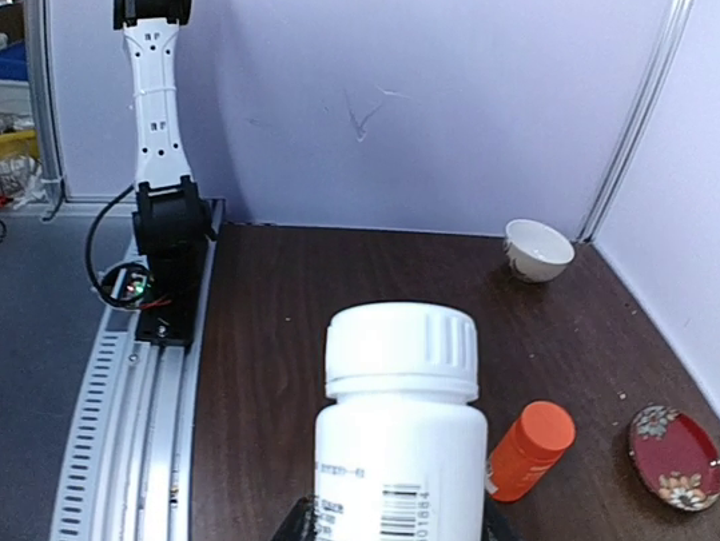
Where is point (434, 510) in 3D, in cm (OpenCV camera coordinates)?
(1.1, 3.7, 6.2)

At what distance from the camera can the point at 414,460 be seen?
6.5 centimetres

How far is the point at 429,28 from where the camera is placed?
59.8 centimetres

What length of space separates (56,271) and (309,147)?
0.421 metres

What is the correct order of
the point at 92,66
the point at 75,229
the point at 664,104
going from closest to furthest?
the point at 92,66, the point at 75,229, the point at 664,104

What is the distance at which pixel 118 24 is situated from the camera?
39.8 cm

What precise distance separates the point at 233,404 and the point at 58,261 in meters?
0.349

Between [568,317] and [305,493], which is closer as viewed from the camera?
[305,493]

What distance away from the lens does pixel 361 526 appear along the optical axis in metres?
0.062

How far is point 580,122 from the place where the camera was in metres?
0.726

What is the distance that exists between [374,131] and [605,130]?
0.444 metres

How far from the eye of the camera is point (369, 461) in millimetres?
66

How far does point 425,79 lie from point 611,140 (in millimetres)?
400

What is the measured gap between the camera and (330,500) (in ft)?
0.222

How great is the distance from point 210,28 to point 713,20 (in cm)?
81.3

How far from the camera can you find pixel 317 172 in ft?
2.357

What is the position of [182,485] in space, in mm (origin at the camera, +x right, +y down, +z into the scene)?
(-163, 193, 359)

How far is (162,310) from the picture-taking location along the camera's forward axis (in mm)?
504

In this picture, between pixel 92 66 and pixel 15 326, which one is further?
pixel 92 66

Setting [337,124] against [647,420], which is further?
[337,124]

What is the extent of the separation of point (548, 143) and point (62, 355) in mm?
811

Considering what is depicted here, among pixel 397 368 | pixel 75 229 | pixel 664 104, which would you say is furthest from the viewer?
pixel 664 104

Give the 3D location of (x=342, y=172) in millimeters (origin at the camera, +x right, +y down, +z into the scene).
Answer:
(-29, -158, 726)
